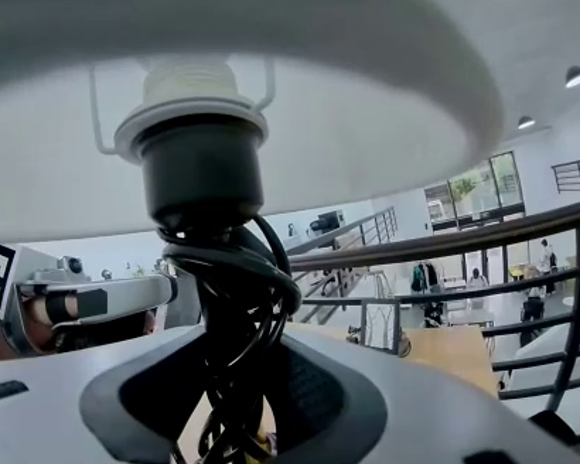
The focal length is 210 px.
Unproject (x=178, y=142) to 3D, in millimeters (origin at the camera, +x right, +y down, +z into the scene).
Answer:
(-37, -31, 63)

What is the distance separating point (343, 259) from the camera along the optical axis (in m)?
0.969

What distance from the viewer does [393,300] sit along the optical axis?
58.4cm

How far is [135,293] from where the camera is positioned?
13.4 cm

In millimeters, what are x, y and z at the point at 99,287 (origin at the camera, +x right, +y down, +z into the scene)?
(-135, 43, 114)

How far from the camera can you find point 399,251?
850mm

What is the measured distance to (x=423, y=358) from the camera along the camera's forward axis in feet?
1.726

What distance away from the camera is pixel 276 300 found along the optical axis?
0.291 ft

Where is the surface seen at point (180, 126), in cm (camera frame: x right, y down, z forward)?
(-3.7, -3.7, 6.3)

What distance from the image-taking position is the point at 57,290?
98mm

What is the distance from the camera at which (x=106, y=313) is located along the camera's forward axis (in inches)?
4.58

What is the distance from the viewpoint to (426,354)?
53.8cm
